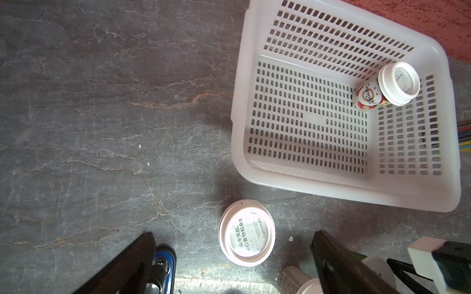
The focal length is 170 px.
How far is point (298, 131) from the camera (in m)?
0.313
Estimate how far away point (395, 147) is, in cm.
31.1
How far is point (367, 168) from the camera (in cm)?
33.5
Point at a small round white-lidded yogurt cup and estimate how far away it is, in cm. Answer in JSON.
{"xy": [246, 224], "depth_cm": 21.1}
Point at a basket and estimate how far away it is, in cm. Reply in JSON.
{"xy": [381, 155], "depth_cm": 33.1}
